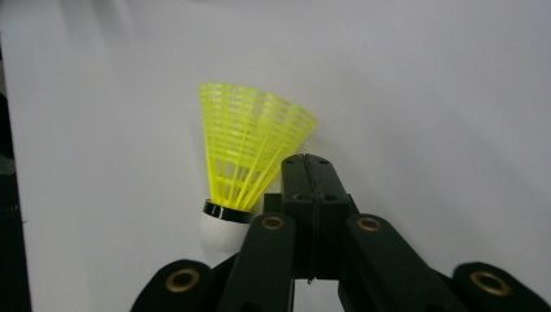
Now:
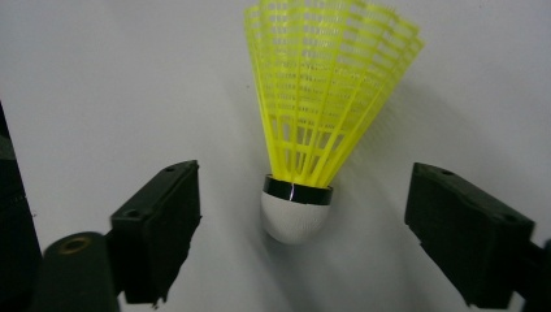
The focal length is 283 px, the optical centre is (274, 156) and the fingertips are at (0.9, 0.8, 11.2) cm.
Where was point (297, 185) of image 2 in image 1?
[225, 207]
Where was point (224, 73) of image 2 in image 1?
[189, 120]
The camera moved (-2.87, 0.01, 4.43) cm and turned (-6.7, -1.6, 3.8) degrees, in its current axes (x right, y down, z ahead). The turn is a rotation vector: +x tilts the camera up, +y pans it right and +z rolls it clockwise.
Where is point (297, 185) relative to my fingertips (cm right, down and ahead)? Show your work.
Match in image 1: (225, 207)
Lens distortion: small
With the camera's turn undone = (225, 207) rotated by (6.7, 1.6, -3.8) degrees = (236, 176)
Parallax in x = 236 − 297 = -61 px
Pixels from centre = 236 − 274 = -38 px
Depth = (focal length × move right − pixels from centre × move ahead) ÷ parallax = (283 × (-2.87) − (-38) × 4.43) ÷ (-61) = (-812.21 − (-168.34)) ÷ (-61) = -643.87 ÷ (-61) = 10.6 cm
Right of the camera = (x − centre x) × depth ÷ focal length = (297 − 274) × 10.6 ÷ 283 = 0.9 cm
Down from the camera = (y − centre y) × depth ÷ focal length = (185 − 156) × 10.6 ÷ 283 = 1.1 cm
Offset = (right, down, depth) − fingertips = (0.9, 1.1, 10.6) − (0.9, 0.8, 11.2) = (0.0, 0.3, -0.6) cm
Would closing now pinch that exact spot? yes
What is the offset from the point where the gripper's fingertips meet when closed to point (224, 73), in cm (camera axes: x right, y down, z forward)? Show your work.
Match in image 1: (189, 120)
Lens distortion: small
With the camera's turn undone = (189, 120) rotated by (6.7, 1.6, -3.8) degrees = (193, 92)
Parallax in x = 193 − 224 = -31 px
Pixels from centre = 193 − 274 = -81 px
Depth = (focal length × move right − pixels from centre × move ahead) ÷ parallax = (283 × (-2.87) − (-81) × 4.43) ÷ (-31) = (-812.21 − (-358.83)) ÷ (-31) = -453.38 ÷ (-31) = 14.6 cm
Right of the camera = (x − centre x) × depth ÷ focal length = (224 − 274) × 14.6 ÷ 283 = -2.6 cm
Down from the camera = (y − centre y) × depth ÷ focal length = (73 − 156) × 14.6 ÷ 283 = -4.3 cm
Offset = (right, down, depth) − fingertips = (-2.6, -4.3, 14.6) − (0.9, 0.8, 11.2) = (-3.5, -5.1, 3.4) cm
Would closing now pinch that exact spot? no
